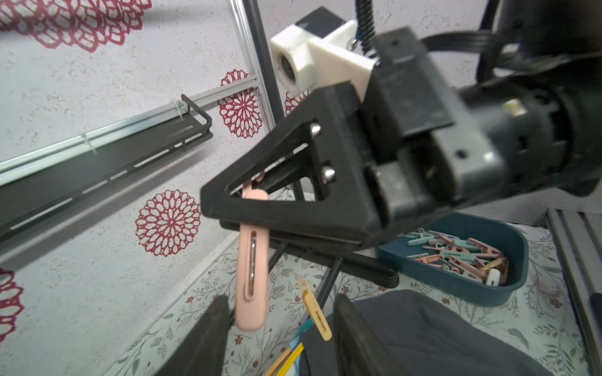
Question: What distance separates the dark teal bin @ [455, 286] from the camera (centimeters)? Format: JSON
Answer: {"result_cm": 37.0}

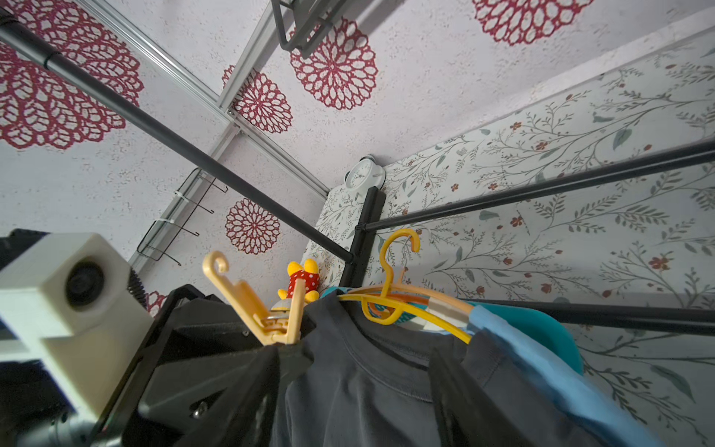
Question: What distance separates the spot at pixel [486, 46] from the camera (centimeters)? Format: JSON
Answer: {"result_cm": 44.7}

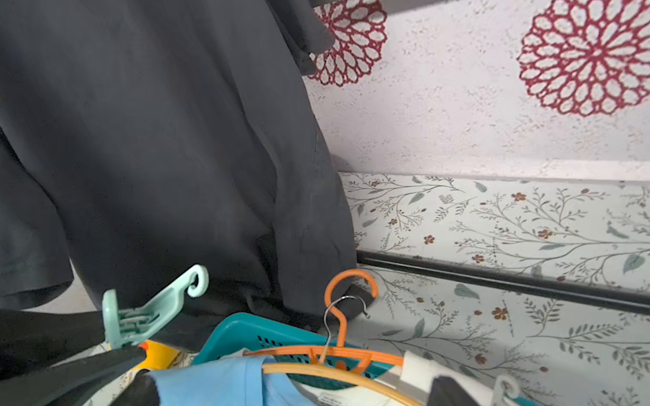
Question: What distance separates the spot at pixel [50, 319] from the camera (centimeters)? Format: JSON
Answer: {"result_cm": 16.9}

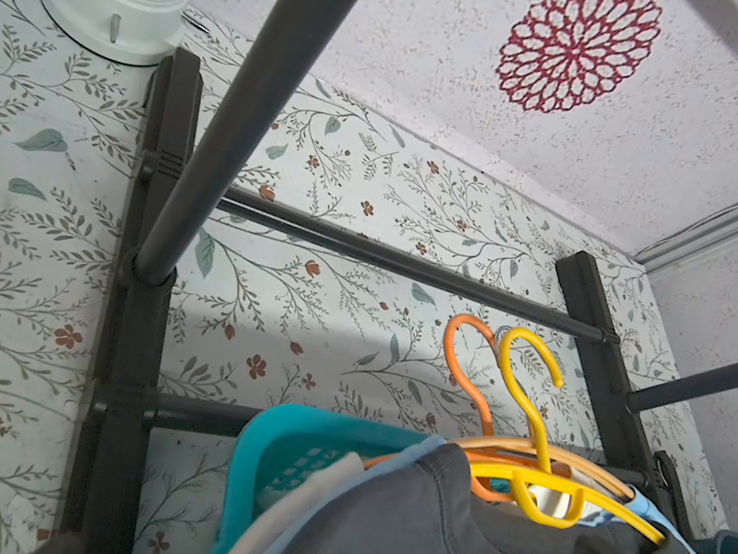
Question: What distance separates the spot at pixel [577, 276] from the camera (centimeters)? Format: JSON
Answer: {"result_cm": 67.7}

